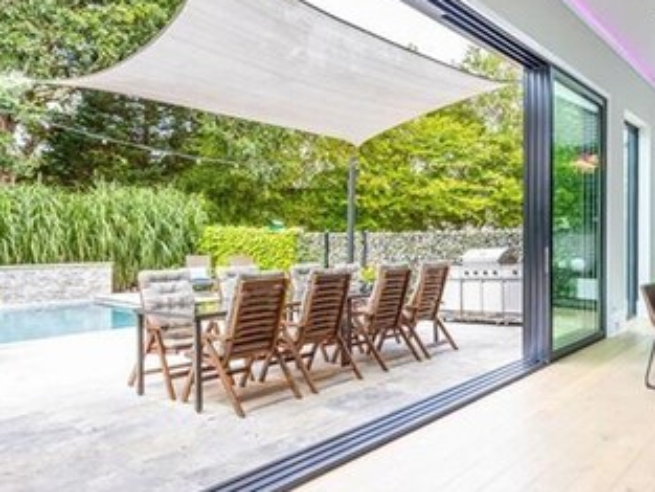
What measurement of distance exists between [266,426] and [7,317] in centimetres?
612

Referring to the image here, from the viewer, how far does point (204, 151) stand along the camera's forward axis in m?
12.8

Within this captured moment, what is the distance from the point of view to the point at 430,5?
366 centimetres

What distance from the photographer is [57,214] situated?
945 centimetres

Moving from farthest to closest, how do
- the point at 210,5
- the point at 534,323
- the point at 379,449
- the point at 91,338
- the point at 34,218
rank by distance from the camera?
1. the point at 34,218
2. the point at 91,338
3. the point at 534,323
4. the point at 210,5
5. the point at 379,449

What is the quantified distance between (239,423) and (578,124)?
4.29m

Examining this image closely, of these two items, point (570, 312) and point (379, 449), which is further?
point (570, 312)

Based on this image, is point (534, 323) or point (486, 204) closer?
point (534, 323)

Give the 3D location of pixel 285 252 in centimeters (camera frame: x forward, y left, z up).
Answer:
(1129, 65, -11)

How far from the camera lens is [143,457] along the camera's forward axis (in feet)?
11.1

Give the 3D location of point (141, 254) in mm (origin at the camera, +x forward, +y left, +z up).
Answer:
(10143, 2787, -122)

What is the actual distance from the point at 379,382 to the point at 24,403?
2451 millimetres

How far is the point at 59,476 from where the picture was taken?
3.21m

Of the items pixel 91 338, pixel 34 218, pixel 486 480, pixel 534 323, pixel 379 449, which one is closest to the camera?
pixel 486 480

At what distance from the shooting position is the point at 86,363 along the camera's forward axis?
5.88 meters

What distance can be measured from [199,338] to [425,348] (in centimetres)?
236

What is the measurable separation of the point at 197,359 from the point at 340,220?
31.1ft

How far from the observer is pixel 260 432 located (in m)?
3.66

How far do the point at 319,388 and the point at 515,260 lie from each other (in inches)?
153

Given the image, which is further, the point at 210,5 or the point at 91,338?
the point at 91,338

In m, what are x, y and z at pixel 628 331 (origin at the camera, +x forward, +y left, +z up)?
(6.40, -3.64, -1.05)

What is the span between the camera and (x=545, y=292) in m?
4.83

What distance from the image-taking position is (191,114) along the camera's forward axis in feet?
43.3
